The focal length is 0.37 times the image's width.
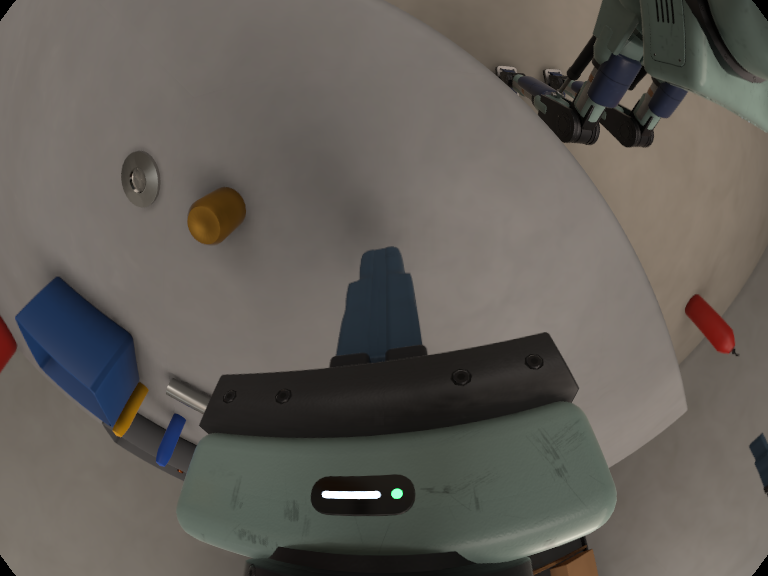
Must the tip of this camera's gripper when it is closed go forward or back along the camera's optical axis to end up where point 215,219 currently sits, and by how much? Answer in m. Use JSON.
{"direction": "back", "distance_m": 0.019}

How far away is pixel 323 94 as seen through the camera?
0.13 metres

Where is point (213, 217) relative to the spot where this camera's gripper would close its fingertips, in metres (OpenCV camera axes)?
(-0.096, -0.030, -0.019)

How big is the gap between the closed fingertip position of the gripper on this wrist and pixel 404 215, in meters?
0.04

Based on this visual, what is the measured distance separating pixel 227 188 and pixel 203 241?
37 millimetres

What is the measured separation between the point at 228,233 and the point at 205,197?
0.03 meters

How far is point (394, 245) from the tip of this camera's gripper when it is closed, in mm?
31

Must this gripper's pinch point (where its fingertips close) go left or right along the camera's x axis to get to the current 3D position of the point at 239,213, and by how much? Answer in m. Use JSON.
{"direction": "left", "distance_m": 0.090}

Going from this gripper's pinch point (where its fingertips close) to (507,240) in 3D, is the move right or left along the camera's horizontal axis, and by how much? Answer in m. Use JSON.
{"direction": "right", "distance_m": 0.082}

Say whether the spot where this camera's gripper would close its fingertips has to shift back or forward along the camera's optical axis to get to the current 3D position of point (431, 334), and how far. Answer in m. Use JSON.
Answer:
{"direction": "forward", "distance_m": 0.068}

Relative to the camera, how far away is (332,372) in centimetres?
6.8

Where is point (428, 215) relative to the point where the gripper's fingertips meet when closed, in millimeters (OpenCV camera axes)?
(27, -35, 13)

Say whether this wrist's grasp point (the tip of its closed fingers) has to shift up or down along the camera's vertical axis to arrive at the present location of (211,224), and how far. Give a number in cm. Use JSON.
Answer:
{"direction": "up", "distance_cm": 2.7}

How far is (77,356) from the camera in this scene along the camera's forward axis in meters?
0.16

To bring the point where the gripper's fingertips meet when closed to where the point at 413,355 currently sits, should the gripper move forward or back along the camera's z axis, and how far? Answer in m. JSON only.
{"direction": "back", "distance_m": 0.075}

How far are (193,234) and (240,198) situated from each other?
0.123ft

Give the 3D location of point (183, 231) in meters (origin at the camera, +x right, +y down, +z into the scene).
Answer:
(-0.148, -0.042, 0.168)

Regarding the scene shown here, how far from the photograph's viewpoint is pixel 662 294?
1.19 m

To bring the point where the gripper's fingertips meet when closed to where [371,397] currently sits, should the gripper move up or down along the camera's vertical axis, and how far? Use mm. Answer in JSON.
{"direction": "down", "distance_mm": 34}

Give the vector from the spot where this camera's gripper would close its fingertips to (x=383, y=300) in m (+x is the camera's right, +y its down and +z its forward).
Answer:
(-0.001, 0.014, -0.046)
